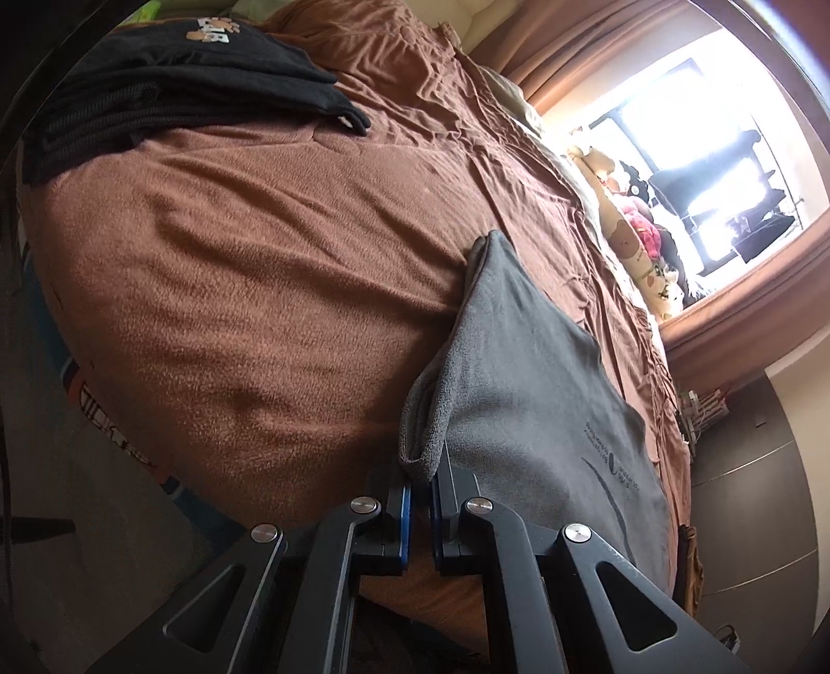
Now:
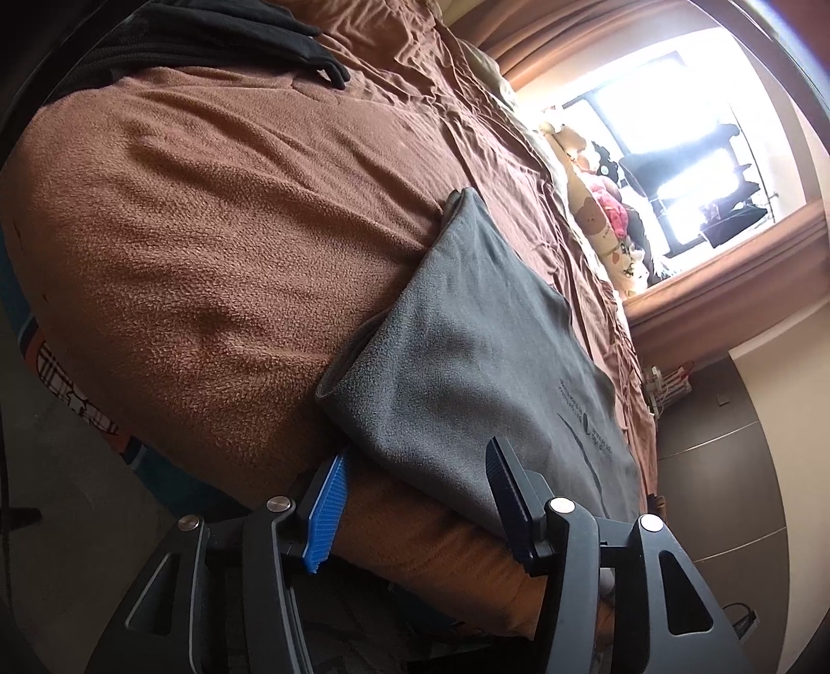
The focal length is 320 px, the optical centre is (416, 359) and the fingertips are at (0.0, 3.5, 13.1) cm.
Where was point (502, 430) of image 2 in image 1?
[525, 482]
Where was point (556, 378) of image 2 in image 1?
[581, 421]
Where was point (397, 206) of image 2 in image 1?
[420, 262]
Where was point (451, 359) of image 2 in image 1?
[479, 418]
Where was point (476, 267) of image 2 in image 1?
[503, 318]
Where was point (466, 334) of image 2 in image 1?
[496, 390]
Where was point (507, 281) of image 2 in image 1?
[533, 327]
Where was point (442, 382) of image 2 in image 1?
[471, 442]
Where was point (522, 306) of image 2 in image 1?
[548, 351]
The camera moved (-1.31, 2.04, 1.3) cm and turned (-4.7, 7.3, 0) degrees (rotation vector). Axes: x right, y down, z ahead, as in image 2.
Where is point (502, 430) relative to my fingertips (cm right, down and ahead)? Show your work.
Same point in image 1: (525, 482)
Lens distortion: too large to triangulate
Estimated depth: about 18.3 cm
Right of the camera: about 5.2 cm
Down from the camera: about 4.2 cm
From the fingertips = (right, down, depth) - fingertips = (5.2, 4.2, 18.3) - (0.0, 3.5, 13.1) = (5.2, 0.7, 5.2) cm
Between the fingers? no
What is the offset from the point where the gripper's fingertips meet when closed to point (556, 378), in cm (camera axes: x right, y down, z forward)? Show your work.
Same point in image 1: (581, 421)
Lens distortion: too large to triangulate
Estimated depth: about 30.4 cm
Right of the camera: about 14.3 cm
Down from the camera: about 1.9 cm
From the fingertips = (right, down, depth) - fingertips = (14.3, 1.9, 30.4) - (0.0, 3.5, 13.1) = (14.3, -1.6, 17.3) cm
Between the fingers? no
